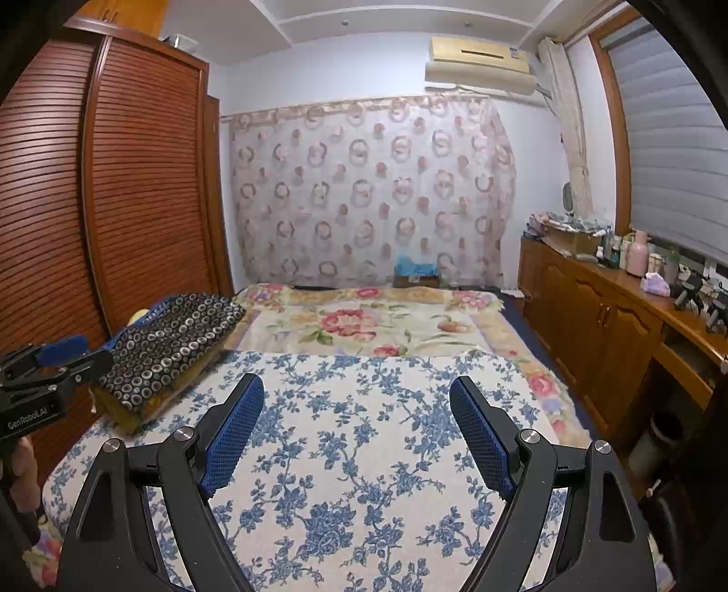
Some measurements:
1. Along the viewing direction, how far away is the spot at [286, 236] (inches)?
86 inches.
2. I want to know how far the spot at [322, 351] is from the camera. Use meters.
1.00 meters.
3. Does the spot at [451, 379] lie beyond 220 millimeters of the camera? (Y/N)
Y.
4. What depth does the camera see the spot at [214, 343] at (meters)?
0.45 meters.
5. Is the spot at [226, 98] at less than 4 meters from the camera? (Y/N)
Y.
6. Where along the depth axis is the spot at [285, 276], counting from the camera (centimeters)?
231 centimeters.
